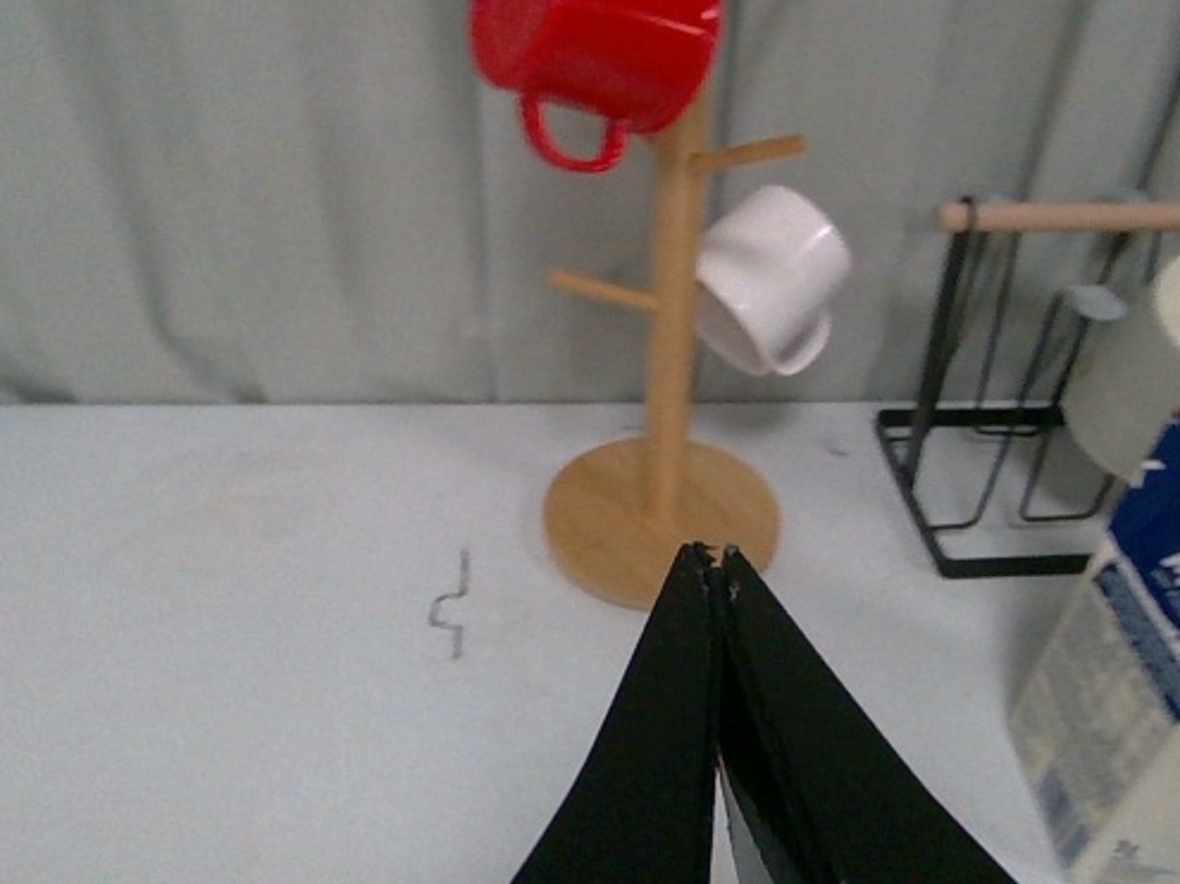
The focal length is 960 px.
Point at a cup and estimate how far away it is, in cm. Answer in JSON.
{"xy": [597, 15], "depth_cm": 32.1}
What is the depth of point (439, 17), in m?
0.449
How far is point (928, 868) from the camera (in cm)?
6.0
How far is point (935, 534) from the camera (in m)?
0.504
